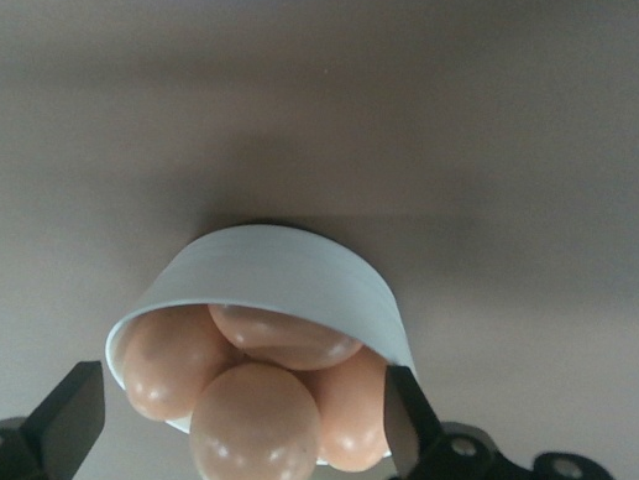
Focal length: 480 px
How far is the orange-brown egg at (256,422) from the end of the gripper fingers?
2.0 centimeters.
